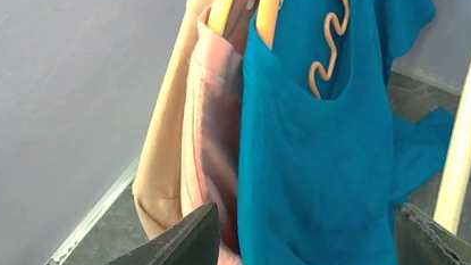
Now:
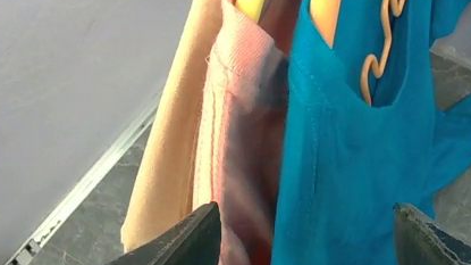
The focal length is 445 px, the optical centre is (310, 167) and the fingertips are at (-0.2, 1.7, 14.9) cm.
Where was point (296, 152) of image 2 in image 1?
[250, 119]
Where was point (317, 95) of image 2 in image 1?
[261, 79]
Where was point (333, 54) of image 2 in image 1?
[271, 52]
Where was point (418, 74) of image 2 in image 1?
[368, 81]
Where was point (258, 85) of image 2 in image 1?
[223, 77]
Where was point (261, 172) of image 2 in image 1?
[231, 141]
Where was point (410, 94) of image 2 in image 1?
[360, 97]
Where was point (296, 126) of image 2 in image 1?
[249, 102]
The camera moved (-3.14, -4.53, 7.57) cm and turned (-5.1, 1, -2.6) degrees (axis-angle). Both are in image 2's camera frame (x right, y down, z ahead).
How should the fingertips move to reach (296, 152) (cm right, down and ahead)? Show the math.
Match in image 1: (250, 119)
Lens distortion: small
With the camera's turn undone = (250, 119) rotated by (5.1, -1, 2.6) degrees = (244, 75)
Parallax in y = 75 - 152 = -77 px
Pixels from centre = 75 - 167 = -92 px
Depth = (focal length × move down - pixels from centre × move ahead) / parallax = (445 × (-4.53) - (-92) × 7.57) / (-77) = (-2015.85 - (-696.44)) / (-77) = -1319.41 / (-77) = 17.1 cm
Right of the camera = (x - centre x) × depth / focal length = (296 - 310) × 17.1 / 445 = -0.5 cm
Down from the camera = (y - centre y) × depth / focal length = (152 - 167) × 17.1 / 445 = -0.6 cm
From the fingertips = (right, down, depth) - fingertips = (-0.5, -0.6, 17.1) - (-0.2, 1.7, 14.9) = (-0.3, -2.3, 2.2) cm
Between the fingers? no
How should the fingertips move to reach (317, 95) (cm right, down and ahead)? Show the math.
Match in image 1: (261, 79)
Lens distortion: small
With the camera's turn undone = (261, 79) rotated by (5.1, -1, 2.6) degrees = (257, 34)
Parallax in y = 34 - 95 = -61 px
Pixels from centre = 34 - 167 = -133 px
Depth = (focal length × move down - pixels from centre × move ahead) / parallax = (445 × (-4.53) - (-133) × 7.57) / (-61) = (-2015.85 - (-1006.81)) / (-61) = -1009.04 / (-61) = 16.5 cm
Right of the camera = (x - centre x) × depth / focal length = (317 - 310) × 16.5 / 445 = 0.3 cm
Down from the camera = (y - centre y) × depth / focal length = (95 - 167) × 16.5 / 445 = -2.7 cm
From the fingertips = (right, down, depth) - fingertips = (0.3, -2.7, 16.5) - (-0.2, 1.7, 14.9) = (0.5, -4.4, 1.6) cm
Between the fingers? no
